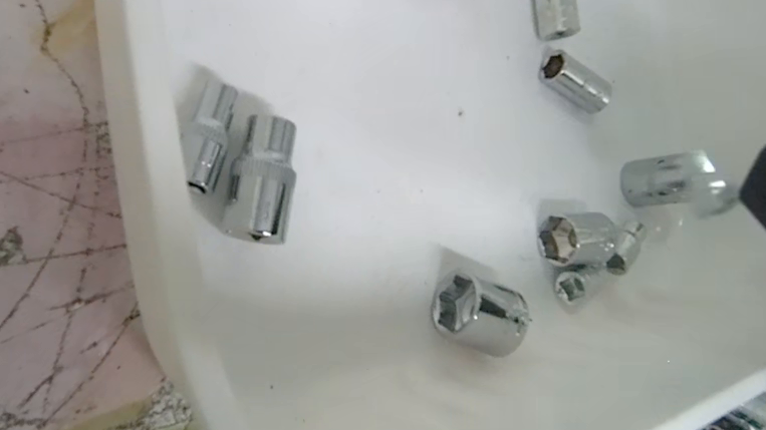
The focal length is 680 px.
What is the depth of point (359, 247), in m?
0.193
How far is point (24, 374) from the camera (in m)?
0.151
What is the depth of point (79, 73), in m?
0.163
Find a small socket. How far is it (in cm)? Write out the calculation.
Position in the image: (566, 77)
Edge pixels: (543, 60), (608, 103)
Span in pixels = sqrt((608 - 543)^2 + (103 - 60)^2) = 78 px
Physical span: about 2.9 cm
Distance = focal length * physical span / span in pixels = 680 * 2.9 / 78 = 25.3 cm
